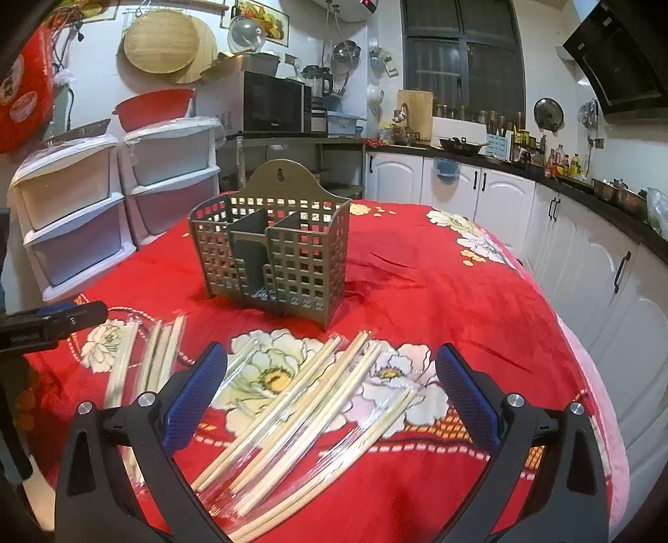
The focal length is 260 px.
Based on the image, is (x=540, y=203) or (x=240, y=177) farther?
(x=540, y=203)

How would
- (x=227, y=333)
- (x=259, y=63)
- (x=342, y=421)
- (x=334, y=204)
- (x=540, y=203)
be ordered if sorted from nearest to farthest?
(x=342, y=421) → (x=227, y=333) → (x=334, y=204) → (x=259, y=63) → (x=540, y=203)

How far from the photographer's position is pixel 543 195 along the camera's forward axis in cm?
109.3

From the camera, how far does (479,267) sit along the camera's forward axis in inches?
14.41

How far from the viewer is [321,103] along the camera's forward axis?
1.147 meters

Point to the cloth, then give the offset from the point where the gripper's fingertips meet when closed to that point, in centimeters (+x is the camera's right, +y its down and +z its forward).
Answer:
(459, 284), offset (17.2, -2.3, 18.8)

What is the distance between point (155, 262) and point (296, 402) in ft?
1.231

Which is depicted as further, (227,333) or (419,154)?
(419,154)

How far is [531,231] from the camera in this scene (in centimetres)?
129.7

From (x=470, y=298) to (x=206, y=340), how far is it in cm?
31.3

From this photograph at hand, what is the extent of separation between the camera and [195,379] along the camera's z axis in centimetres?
7.7

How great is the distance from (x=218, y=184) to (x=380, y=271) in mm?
743

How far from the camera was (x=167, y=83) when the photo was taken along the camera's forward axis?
0.678m

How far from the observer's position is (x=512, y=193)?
1325mm

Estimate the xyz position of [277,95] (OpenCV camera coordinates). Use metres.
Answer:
(-0.224, -0.745, 0.862)

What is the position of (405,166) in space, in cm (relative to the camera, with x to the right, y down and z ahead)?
(51.0, -74.7, 162.2)

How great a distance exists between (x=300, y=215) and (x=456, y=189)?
1.587m

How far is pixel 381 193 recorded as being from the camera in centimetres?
179.2
